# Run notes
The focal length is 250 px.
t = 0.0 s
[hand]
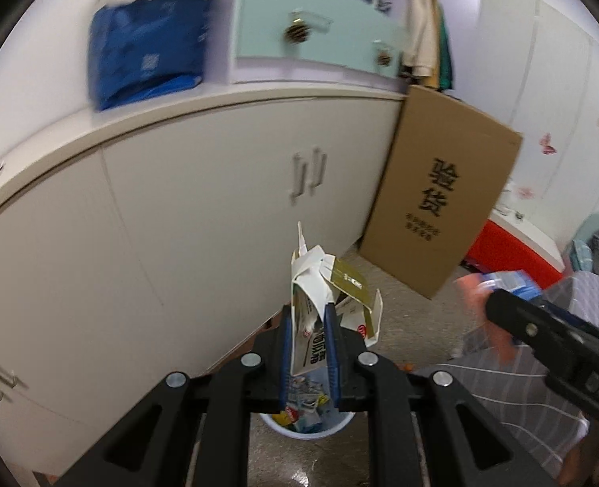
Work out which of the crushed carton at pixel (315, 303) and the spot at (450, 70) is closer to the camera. crushed carton at pixel (315, 303)
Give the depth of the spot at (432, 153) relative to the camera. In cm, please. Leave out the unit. 73.5
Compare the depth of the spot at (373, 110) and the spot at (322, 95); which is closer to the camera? spot at (322, 95)
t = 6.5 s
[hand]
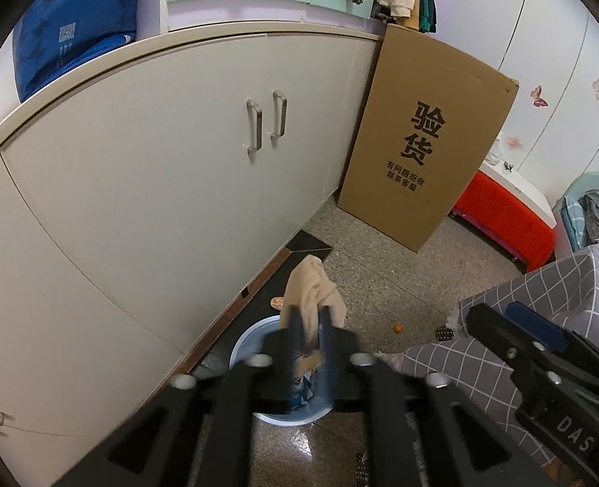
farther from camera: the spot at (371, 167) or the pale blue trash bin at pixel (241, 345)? spot at (371, 167)
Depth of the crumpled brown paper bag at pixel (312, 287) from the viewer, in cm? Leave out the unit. 11.8
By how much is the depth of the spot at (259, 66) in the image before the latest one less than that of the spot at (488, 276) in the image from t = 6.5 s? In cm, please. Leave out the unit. 58.1
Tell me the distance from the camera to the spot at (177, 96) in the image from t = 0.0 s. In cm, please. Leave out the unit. 28.0
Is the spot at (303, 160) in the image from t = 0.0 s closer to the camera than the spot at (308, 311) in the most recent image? no
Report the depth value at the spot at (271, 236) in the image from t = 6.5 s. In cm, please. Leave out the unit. 73.7
